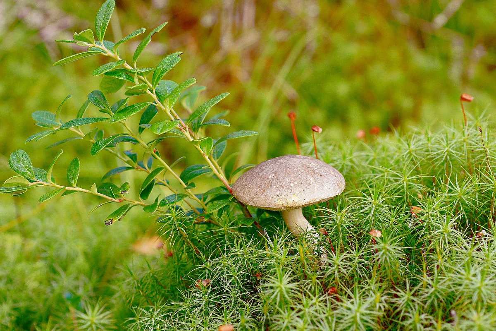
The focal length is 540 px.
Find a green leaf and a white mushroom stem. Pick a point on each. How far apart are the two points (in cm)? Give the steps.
Green leaf: at (82, 121), depth ≈ 22.8 cm
White mushroom stem: at (302, 228), depth ≈ 24.7 cm
Difference in the image plane ≈ 10.6 cm
Depth difference = 24.7 - 22.8 = 1.9 cm
Total distance = √(difference in the image plane² + depth difference²) = √(10.6² + 1.9²) = 10.8 cm
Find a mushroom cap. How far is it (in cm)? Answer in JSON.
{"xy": [288, 183], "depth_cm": 23.0}
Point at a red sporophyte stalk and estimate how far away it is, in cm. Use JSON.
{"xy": [294, 130], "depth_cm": 29.9}
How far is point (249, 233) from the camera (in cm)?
26.2
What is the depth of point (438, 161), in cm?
27.9
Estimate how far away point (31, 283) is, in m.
0.327
